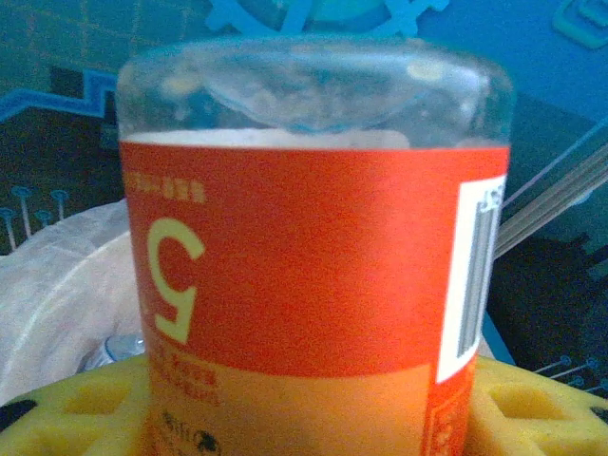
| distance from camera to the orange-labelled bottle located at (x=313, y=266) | 4.7 cm |
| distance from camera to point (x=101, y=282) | 23.7 cm |
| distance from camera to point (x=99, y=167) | 41.3 cm |
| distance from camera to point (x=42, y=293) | 19.3 cm |
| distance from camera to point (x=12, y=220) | 44.0 cm |
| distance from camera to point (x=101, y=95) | 34.8 cm |
